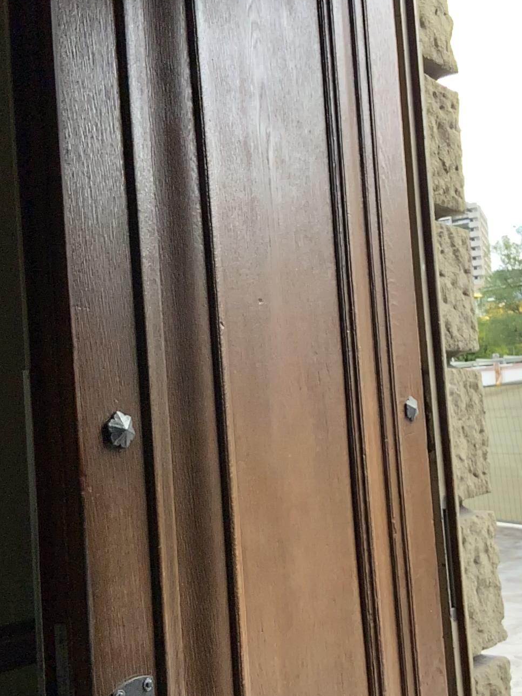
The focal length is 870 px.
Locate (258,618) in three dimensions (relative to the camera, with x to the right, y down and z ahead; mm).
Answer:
(-5, 514, 1641)

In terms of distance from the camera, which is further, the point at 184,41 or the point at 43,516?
the point at 184,41

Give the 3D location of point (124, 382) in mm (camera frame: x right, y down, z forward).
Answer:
(-225, 58, 1448)

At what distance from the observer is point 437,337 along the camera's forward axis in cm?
260

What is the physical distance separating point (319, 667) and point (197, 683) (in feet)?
1.23

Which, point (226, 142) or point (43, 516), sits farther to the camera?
point (226, 142)

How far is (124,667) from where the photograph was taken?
4.53ft

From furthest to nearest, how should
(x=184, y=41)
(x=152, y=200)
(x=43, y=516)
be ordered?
(x=184, y=41)
(x=152, y=200)
(x=43, y=516)

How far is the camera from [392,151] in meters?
2.24

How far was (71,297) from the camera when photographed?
1.40m

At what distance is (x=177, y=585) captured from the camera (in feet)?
4.87

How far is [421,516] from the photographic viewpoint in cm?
214

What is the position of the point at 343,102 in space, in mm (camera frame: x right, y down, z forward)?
(197, -585, 2079)

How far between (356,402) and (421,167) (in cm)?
80

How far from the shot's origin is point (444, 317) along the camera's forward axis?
3.02 meters

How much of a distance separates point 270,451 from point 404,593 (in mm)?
590

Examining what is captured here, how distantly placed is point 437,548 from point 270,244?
36.8 inches

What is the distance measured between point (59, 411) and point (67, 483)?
0.38ft

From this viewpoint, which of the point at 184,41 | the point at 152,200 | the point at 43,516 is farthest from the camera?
the point at 184,41

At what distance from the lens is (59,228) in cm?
140

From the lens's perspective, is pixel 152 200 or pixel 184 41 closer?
pixel 152 200

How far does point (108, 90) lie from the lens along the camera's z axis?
4.91 feet

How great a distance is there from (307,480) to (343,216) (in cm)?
63
